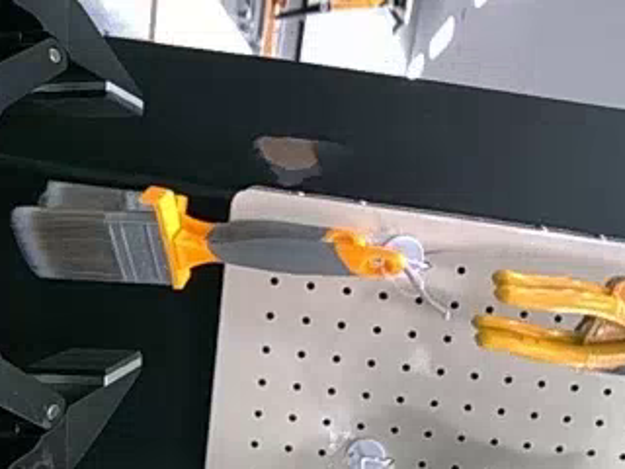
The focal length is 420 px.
Which has the larger distance to the camera, point x=387, y=395 or point x=176, y=206? Answer in a sentence.
=> Measured from the camera, the farther of point x=387, y=395 and point x=176, y=206 is point x=387, y=395.
I want to know how far point x=606, y=65 is from the camera. Answer in a sentence.
=> Point x=606, y=65 appears at a camera distance of 38.2 centimetres.
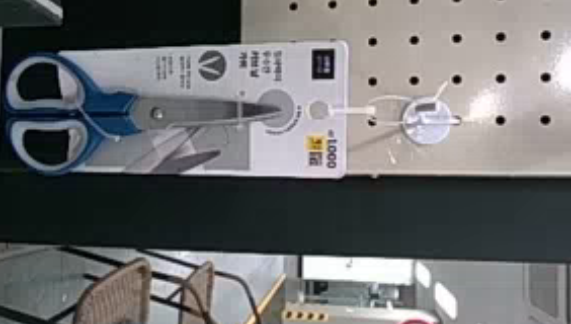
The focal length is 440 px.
Which has the larger distance to the camera, point x=327, y=201 or point x=505, y=88? Answer in a sentence.
=> Measured from the camera, the farther of point x=327, y=201 and point x=505, y=88 is point x=327, y=201.
I want to know how far point x=260, y=140 is from the camera. Answer in a sentence.
=> Point x=260, y=140 appears at a camera distance of 23.4 centimetres.
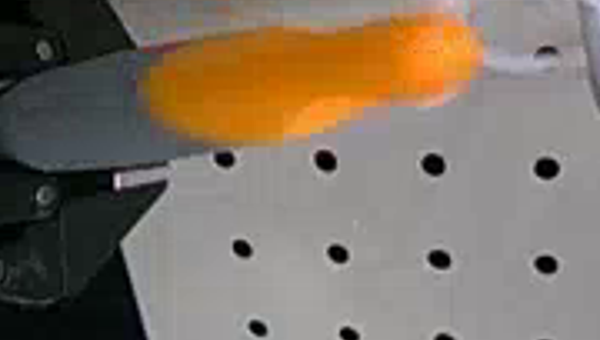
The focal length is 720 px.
Which has the larger distance to the camera, point x=138, y=235 or point x=531, y=45? Answer in a sentence.
=> Measured from the camera, the farther of point x=138, y=235 and point x=531, y=45 is point x=138, y=235.
I want to know how far point x=285, y=238 is from the camera. Answer in a sentence.
=> Point x=285, y=238 appears at a camera distance of 21.2 centimetres.
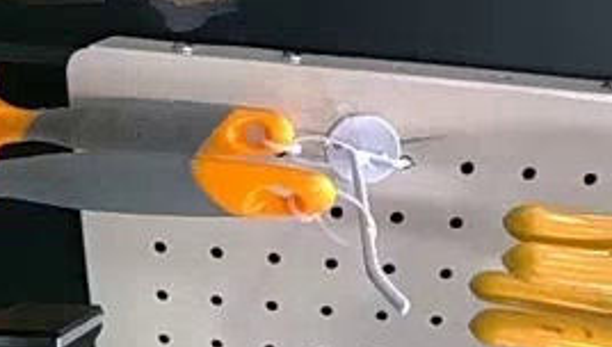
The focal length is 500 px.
Which has the larger distance to the camera, point x=526, y=334 or point x=567, y=165? Answer in a sentence.
=> Measured from the camera, the farther of point x=526, y=334 and point x=567, y=165 is point x=567, y=165.
I want to know how far point x=409, y=300 is from the camera. Answer in a sentence.
=> Point x=409, y=300 appears at a camera distance of 25.7 centimetres.
